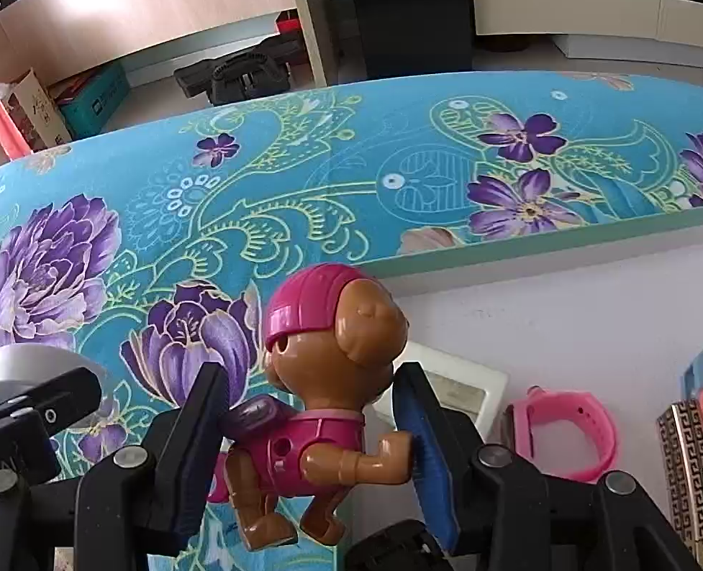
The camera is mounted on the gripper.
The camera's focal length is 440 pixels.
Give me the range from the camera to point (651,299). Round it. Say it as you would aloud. twenty-one centimetres
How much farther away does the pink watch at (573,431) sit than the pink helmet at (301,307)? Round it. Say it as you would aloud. seven centimetres
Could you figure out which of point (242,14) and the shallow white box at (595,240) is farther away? point (242,14)
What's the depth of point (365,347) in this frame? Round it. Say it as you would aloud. ten centimetres
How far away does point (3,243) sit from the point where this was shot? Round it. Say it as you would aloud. thirty-four centimetres
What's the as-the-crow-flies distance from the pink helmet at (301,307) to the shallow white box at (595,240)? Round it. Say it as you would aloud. nineteen centimetres
